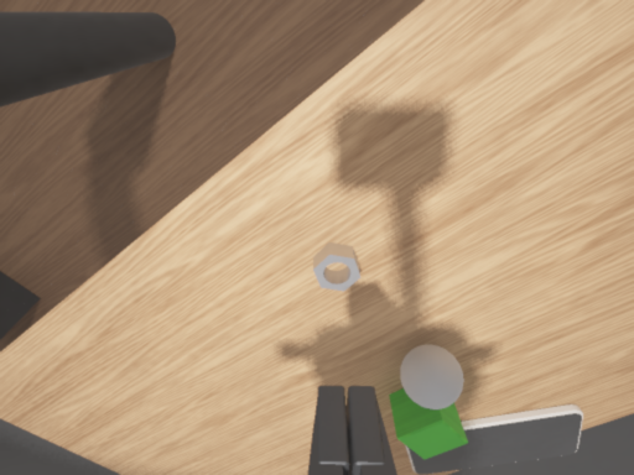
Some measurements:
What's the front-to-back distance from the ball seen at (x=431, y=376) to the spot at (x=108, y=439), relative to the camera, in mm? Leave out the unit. 106
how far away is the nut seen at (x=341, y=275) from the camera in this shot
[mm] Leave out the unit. 227
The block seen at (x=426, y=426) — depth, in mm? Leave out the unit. 260
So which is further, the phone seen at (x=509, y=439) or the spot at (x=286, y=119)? phone seen at (x=509, y=439)
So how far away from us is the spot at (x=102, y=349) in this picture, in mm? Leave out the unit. 274
